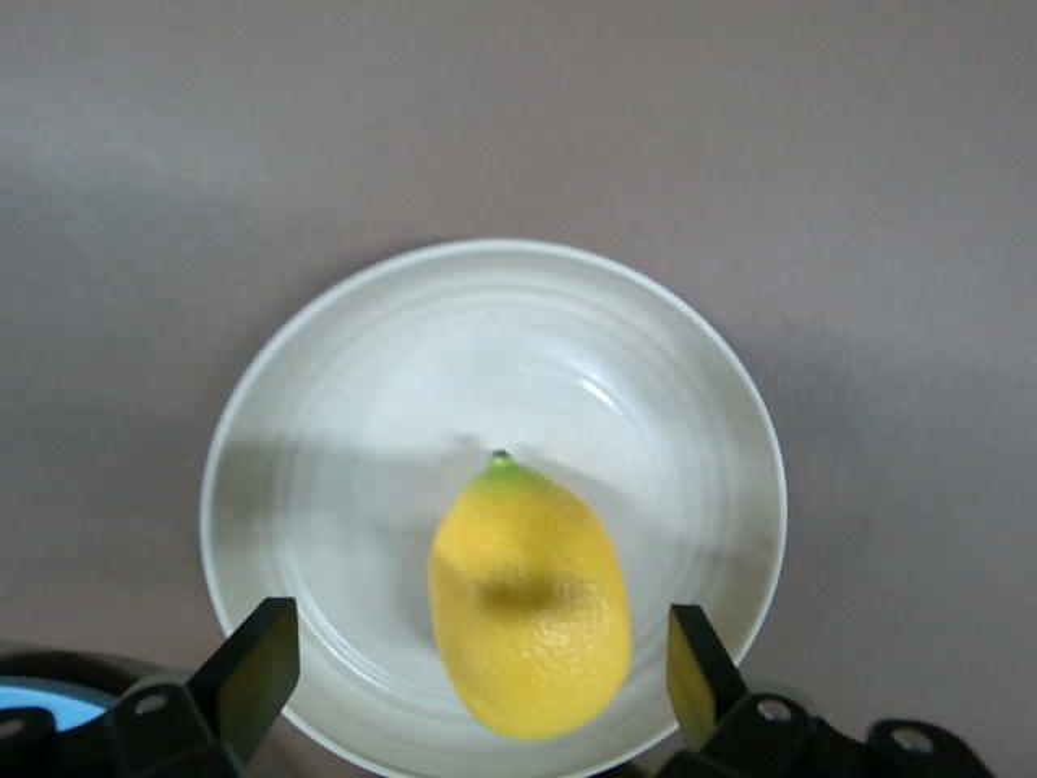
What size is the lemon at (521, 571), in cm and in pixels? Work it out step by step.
Actual size ≈ 9.0 cm
Opposite edges: (498, 454), (555, 738)
Size in pixels = sqrt((555 - 498)^2 + (738 - 454)^2) = 290 px
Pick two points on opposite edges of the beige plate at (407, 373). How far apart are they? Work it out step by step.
Actual size ≈ 19.4 cm
Opposite edges: (200, 508), (786, 508)
Size in pixels = 786 - 200 = 586 px
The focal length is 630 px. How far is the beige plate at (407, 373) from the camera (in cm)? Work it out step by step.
Distance from the camera = focal length * actual size / size in pixels = 630 * 19.4 / 586 = 20.9 cm
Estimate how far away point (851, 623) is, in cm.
25.4
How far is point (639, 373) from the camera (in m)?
0.218
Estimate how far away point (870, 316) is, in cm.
23.1
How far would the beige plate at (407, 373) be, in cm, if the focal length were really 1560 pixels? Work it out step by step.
Distance from the camera = focal length * actual size / size in pixels = 1560 * 19.4 / 586 = 51.6 cm
